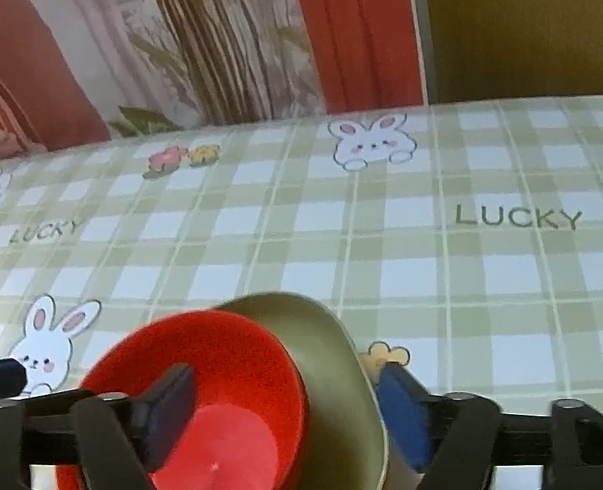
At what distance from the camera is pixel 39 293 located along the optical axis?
373 millimetres

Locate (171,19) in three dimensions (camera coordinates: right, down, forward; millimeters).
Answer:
(-131, -229, 460)

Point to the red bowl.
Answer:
[230,390]

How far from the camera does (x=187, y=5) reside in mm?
448

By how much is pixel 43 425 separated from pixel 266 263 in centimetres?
26.9

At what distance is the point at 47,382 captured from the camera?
307 mm

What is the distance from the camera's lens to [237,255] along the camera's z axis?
359 mm

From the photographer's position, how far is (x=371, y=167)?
40.0 cm

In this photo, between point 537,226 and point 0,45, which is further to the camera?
point 0,45

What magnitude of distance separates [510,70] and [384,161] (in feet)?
0.710

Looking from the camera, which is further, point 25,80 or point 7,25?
point 25,80

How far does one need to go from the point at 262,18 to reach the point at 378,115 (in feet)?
0.480

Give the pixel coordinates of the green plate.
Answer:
[337,390]

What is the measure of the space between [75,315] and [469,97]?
17.68 inches

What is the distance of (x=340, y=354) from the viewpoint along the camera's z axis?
22.2 centimetres

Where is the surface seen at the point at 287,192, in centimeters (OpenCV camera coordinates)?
(-1.1, -4.2, 39.8)

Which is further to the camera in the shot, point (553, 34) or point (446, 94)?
point (446, 94)

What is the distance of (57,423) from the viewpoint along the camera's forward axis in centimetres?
8.2

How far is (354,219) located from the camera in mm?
360
